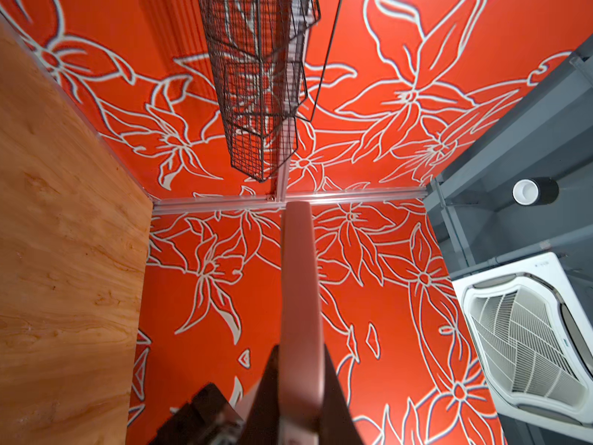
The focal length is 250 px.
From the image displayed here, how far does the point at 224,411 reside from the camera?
0.195m

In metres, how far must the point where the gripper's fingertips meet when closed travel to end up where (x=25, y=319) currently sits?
0.425

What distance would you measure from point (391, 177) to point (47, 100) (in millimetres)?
848

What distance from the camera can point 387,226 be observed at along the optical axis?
34.92 inches

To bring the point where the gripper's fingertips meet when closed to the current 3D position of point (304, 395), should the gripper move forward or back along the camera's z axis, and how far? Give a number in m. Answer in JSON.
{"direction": "back", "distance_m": 0.036}

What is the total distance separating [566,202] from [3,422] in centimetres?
327.1

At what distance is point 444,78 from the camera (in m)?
0.503

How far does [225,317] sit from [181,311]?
0.128 meters

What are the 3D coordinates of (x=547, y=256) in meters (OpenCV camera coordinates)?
(1.562, 0.196, 1.576)

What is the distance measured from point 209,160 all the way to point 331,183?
395 millimetres

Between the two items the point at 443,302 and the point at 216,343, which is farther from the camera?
the point at 443,302

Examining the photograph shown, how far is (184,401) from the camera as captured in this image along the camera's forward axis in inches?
25.33

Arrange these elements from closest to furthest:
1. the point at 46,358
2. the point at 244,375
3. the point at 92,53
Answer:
1. the point at 46,358
2. the point at 92,53
3. the point at 244,375

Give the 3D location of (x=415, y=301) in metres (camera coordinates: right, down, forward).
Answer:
(0.374, 0.231, 0.799)

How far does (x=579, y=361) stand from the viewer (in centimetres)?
145.1

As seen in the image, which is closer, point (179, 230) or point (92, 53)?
point (92, 53)

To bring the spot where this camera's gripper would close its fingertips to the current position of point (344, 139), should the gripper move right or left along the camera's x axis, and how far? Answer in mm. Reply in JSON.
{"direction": "right", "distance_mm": 124}

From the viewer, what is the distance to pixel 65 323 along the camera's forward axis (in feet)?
1.280

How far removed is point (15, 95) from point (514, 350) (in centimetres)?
260.6

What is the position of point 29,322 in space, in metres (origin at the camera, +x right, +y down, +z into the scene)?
(-0.353, 0.123, 0.330)

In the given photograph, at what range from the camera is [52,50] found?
1.212 ft

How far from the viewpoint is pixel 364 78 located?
481 millimetres

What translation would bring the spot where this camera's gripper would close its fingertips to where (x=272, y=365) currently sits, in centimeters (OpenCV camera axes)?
(-0.6, -0.5, -1.4)

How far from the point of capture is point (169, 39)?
0.381 meters

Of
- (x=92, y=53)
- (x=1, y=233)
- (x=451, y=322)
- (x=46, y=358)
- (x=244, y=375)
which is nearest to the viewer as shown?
(x=1, y=233)

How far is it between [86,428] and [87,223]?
12.72 inches

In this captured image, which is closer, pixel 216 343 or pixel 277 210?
pixel 216 343
